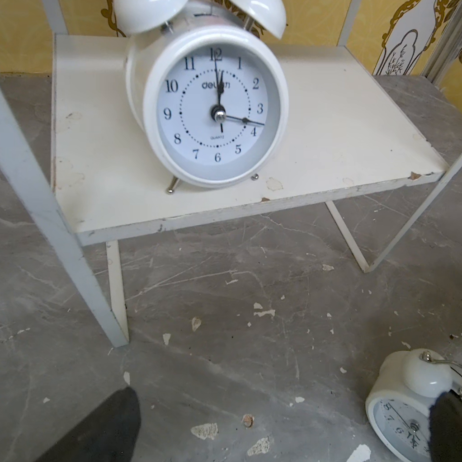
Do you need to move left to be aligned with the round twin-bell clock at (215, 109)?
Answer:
Yes
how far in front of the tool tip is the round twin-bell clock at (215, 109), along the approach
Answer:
0.099 metres
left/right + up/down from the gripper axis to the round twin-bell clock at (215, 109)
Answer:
Left by 0.030 metres, up by 0.073 metres
